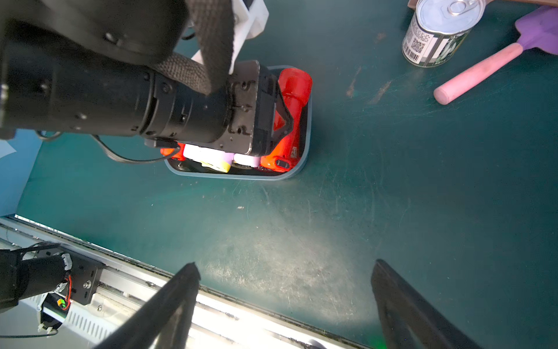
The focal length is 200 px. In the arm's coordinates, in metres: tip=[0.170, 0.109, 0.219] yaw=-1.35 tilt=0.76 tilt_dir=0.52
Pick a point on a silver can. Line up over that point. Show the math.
Silver can: pixel (437, 33)
Where the gripper would land: (316, 239)
Offset right in the picture ≈ 0.170 m
Offset up in the picture ≈ 0.246 m
Picture right, in the arm's axes = (cos(yaw), sin(yaw)) = (cos(-1.35), sin(-1.35)) = (0.219, -0.976)
Picture up, in the arm's axes = (-sin(yaw), cos(yaw)) = (0.976, 0.219)
Move = offset right * picture right + offset up * picture up = 0.170 * (0.219, -0.976) + 0.246 * (0.976, 0.219) = (0.277, -0.112) m
Target = tip + move = (0.170, 0.109) + (0.277, -0.112) = (0.447, -0.003) m
Length of the move = sqrt(0.277^2 + (-0.112)^2) = 0.299 m
Lined up before moving (within 0.02 m)? 0.299 >= 0.02, so no
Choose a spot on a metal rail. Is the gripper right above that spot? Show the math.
Metal rail: pixel (120, 272)
Where the gripper would land: (316, 239)
Offset right in the picture ≈ -0.369 m
Offset up in the picture ≈ -0.067 m
Picture right, in the arm's axes = (cos(yaw), sin(yaw)) = (cos(-1.35), sin(-1.35)) = (0.219, -0.976)
Picture up, in the arm's axes = (-sin(yaw), cos(yaw)) = (0.976, 0.219)
Move = offset right * picture right + offset up * picture up = -0.369 * (0.219, -0.976) + (-0.067) * (0.976, 0.219) = (-0.146, 0.345) m
Target = tip + move = (0.170, 0.109) + (-0.146, 0.345) = (0.024, 0.454) m
Length of the move = sqrt((-0.146)^2 + 0.345^2) = 0.375 m
Lined up (within 0.02 m)? 0.375 >= 0.02, so no
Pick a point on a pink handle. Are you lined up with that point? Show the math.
Pink handle: pixel (483, 71)
Where the gripper would land: (316, 239)
Offset right in the picture ≈ 0.231 m
Offset up in the picture ≈ 0.209 m
Picture right, in the arm's axes = (cos(yaw), sin(yaw)) = (cos(-1.35), sin(-1.35)) = (0.219, -0.976)
Picture up, in the arm's axes = (-sin(yaw), cos(yaw)) = (0.976, 0.219)
Move = offset right * picture right + offset up * picture up = 0.231 * (0.219, -0.976) + 0.209 * (0.976, 0.219) = (0.255, -0.180) m
Target = tip + move = (0.170, 0.109) + (0.255, -0.180) = (0.425, -0.071) m
Length of the move = sqrt(0.255^2 + (-0.180)^2) = 0.312 m
Lined up (within 0.02 m)? 0.312 >= 0.02, so no
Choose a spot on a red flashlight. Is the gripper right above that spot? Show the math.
Red flashlight: pixel (294, 87)
Where the gripper would land: (316, 239)
Offset right in the picture ≈ -0.013 m
Offset up in the picture ≈ 0.178 m
Picture right, in the arm's axes = (cos(yaw), sin(yaw)) = (cos(-1.35), sin(-1.35)) = (0.219, -0.976)
Picture up, in the arm's axes = (-sin(yaw), cos(yaw)) = (0.976, 0.219)
Move = offset right * picture right + offset up * picture up = -0.013 * (0.219, -0.976) + 0.178 * (0.976, 0.219) = (0.171, 0.052) m
Target = tip + move = (0.170, 0.109) + (0.171, 0.052) = (0.341, 0.161) m
Length of the move = sqrt(0.171^2 + 0.052^2) = 0.179 m
Lined up (within 0.02 m)? 0.179 >= 0.02, so no
